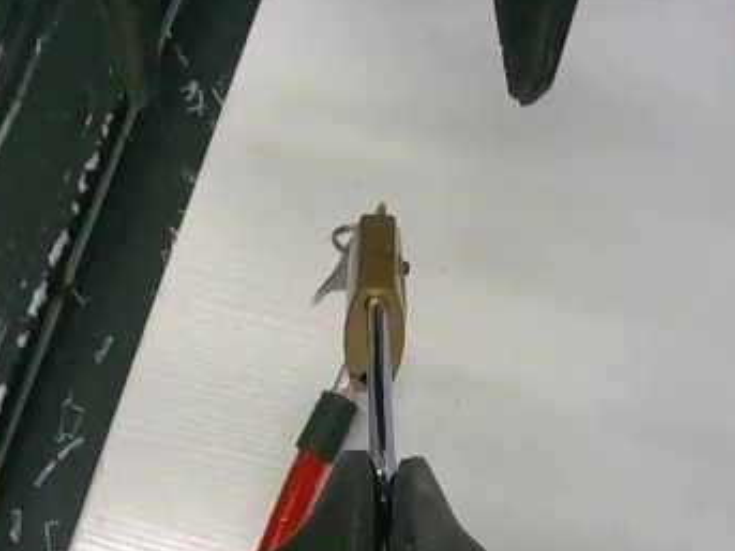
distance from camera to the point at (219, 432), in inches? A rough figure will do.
Estimated at 13 in.
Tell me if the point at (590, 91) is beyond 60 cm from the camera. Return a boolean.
false
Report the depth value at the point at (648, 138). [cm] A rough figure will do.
Close to 39 cm.
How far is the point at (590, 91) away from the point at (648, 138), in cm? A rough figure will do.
About 4 cm.
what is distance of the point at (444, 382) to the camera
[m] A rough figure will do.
0.34 m from the camera.
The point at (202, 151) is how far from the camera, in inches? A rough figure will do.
Close to 15 in.
